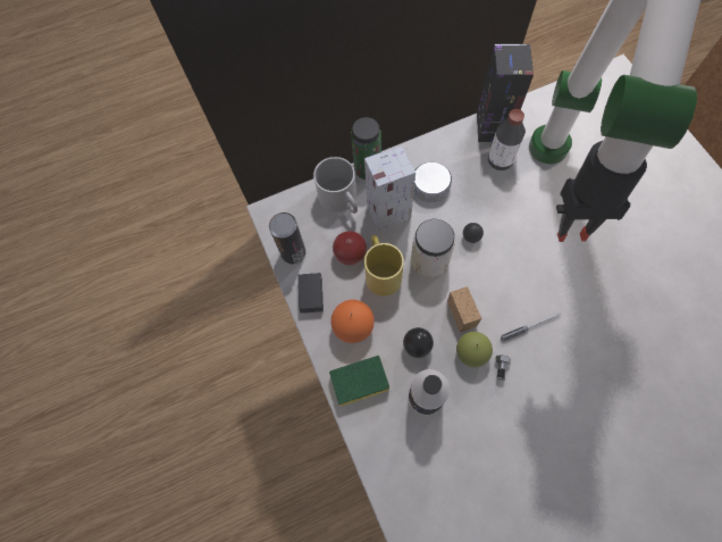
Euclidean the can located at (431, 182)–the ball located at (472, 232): 0.14 m
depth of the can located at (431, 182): 1.11 m
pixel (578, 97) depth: 0.97 m
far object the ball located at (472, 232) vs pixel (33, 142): Pixel (33, 142)
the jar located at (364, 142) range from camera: 1.03 m
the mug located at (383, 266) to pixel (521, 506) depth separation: 0.17 m
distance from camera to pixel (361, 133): 1.03 m
